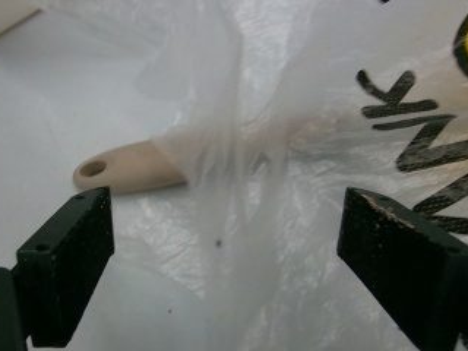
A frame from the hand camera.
longest extent of the handle - 4.6 cm
width of the handle in scene - 2.2 cm
